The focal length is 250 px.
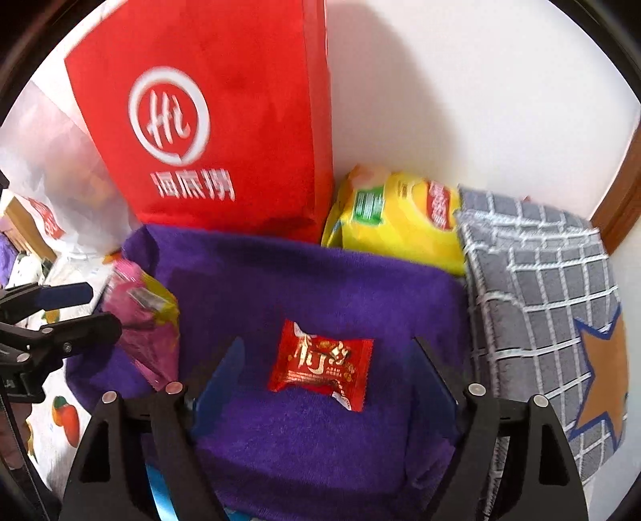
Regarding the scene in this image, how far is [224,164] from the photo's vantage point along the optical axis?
158 mm

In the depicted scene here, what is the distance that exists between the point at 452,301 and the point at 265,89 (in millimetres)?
196

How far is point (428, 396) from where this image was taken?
0.079m

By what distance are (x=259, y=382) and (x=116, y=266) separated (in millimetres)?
169

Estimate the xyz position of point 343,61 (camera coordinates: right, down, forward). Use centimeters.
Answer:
(1.7, -20.0, 16.9)

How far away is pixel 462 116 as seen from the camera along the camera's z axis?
0.192m

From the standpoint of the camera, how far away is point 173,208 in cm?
20.7

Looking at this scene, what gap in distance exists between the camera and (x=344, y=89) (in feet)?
0.638

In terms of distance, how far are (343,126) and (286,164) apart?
0.122 meters

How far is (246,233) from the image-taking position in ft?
0.706

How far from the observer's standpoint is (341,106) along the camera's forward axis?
0.690ft

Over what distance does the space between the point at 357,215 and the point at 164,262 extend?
0.700 feet

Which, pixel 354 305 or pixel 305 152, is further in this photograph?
pixel 354 305

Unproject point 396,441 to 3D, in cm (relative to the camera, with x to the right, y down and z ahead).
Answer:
(5.0, 11.9, 13.9)

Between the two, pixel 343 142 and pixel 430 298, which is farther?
pixel 343 142

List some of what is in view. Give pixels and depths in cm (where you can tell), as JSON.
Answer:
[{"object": "yellow chip bag", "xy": [397, 217], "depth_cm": 21.3}, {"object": "red paper bag", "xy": [224, 120], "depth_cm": 12.7}, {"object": "small red snack packet", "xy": [321, 367], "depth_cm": 15.9}, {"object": "purple towel", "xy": [321, 289], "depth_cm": 21.2}, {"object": "grey checked cloth", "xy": [541, 289]}]

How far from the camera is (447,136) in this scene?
0.708ft
